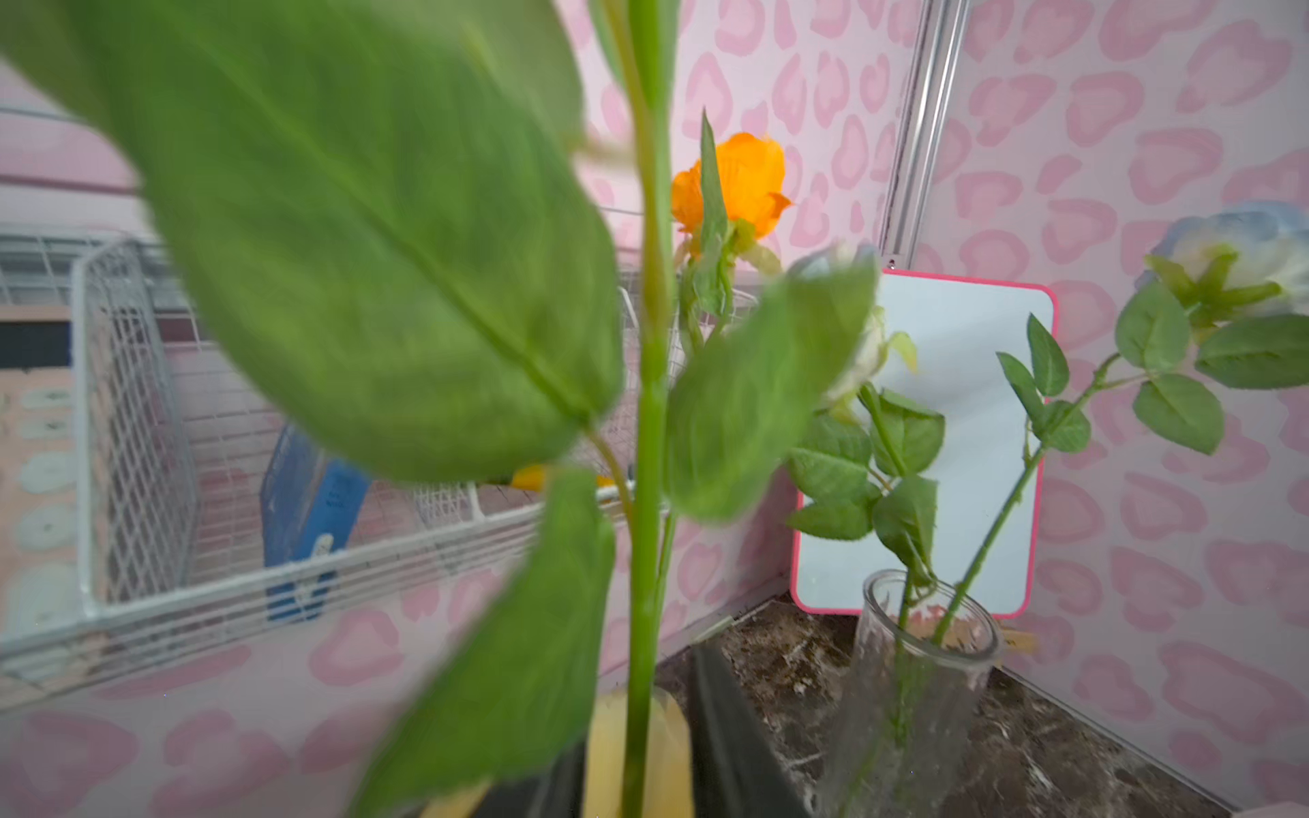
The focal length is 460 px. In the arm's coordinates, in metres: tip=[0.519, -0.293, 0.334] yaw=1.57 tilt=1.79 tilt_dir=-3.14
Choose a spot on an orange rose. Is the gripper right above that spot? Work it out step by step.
Orange rose: at (752, 160)
Going straight down, the gripper lands at: (639, 667)
Error right in the picture ≈ 0.060 m
Error up in the picture ≈ 0.193 m
Picture right, in the arm's axes = (cos(yaw), sin(yaw)) = (cos(1.57), sin(1.57)) = (0.001, 1.000)
Picture up, in the arm's axes = (-sin(yaw), cos(yaw)) = (-1.000, 0.001)
Move = error right · picture right + error up · picture up = 0.060 · (0.001, 1.000) + 0.193 · (-1.000, 0.001) = (-0.193, 0.060) m
Goal = tip + move = (0.519, -0.293) + (-0.193, 0.060) = (0.326, -0.233) m
Length of the move = √((-0.193)² + 0.060²) = 0.202 m
Lined up (within 0.02 m)? 0.202 ≥ 0.02, so no
